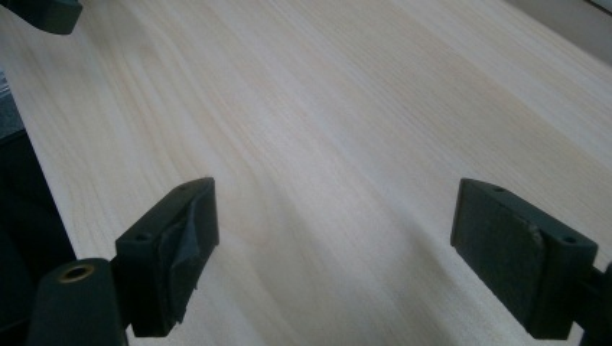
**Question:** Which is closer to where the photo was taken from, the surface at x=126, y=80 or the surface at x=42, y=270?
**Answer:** The surface at x=126, y=80

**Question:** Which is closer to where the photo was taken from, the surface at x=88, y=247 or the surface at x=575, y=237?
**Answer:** The surface at x=575, y=237

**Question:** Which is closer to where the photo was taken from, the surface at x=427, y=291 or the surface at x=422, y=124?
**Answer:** The surface at x=427, y=291

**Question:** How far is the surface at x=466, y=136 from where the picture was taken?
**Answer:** Roughly 135 mm

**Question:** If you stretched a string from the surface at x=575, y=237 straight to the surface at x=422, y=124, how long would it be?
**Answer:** Roughly 84 mm

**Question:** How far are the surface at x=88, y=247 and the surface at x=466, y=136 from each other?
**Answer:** Roughly 161 mm

